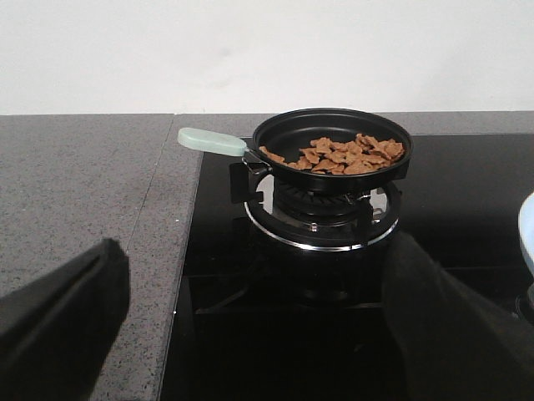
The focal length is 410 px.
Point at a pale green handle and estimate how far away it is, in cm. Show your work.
Position in the image: (198, 139)
Endpoints: (178, 135), (247, 149)
Span in the image = √((247 − 178)² + (149 − 135)²) = 70 px
Actual span ≈ 6.5 cm
Depth = focal length × actual span ÷ span in the image = 410 × 6.5 ÷ 70 = 38.1 cm
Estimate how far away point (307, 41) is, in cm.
64.7
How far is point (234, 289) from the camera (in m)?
0.366
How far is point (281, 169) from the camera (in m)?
0.375
